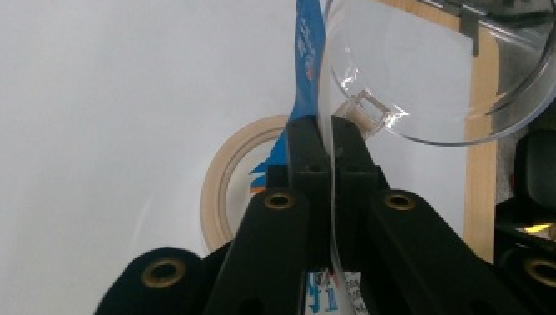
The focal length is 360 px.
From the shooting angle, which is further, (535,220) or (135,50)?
(535,220)

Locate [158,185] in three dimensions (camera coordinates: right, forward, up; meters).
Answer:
(-0.075, 0.233, -0.018)

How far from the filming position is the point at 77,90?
23.8cm

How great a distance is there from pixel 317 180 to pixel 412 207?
0.022 m

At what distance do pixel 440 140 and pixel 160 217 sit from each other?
0.552 feet

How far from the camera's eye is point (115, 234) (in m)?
0.220

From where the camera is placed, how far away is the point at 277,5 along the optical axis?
0.288 m

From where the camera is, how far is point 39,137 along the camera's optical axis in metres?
0.226

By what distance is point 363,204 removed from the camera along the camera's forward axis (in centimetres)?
8.2

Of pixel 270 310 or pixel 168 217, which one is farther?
pixel 168 217

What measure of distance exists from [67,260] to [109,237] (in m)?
0.024

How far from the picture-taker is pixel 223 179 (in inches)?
5.84

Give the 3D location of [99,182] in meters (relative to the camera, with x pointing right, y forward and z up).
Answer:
(-0.109, 0.226, -0.015)

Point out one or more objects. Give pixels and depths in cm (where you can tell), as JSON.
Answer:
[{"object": "clear round container", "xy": [450, 47]}, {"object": "beige tape roll", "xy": [223, 184], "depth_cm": 14.8}]

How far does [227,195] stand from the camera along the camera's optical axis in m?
0.149

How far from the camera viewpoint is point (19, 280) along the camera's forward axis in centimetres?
20.4

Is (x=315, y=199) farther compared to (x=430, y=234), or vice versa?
(x=315, y=199)

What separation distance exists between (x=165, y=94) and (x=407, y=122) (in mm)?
167
